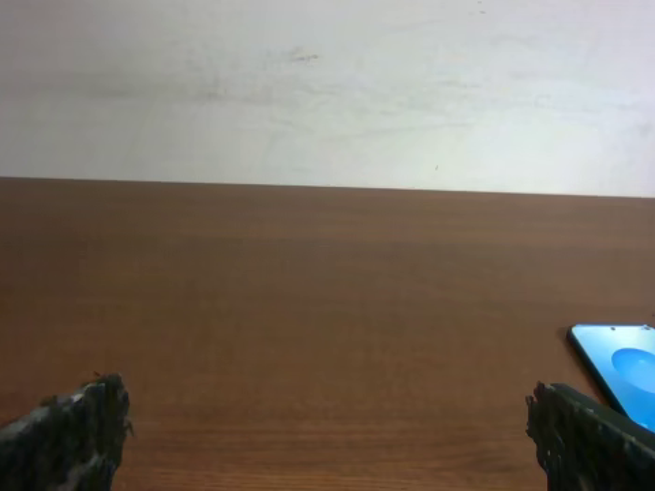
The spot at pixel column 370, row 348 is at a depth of 35.4 cm.
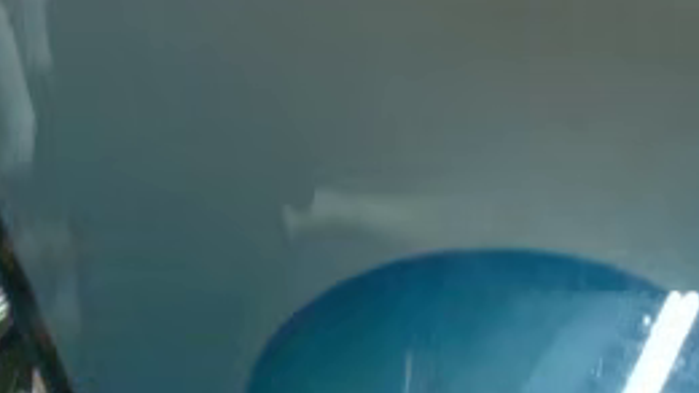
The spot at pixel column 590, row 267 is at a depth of 6.3 cm.
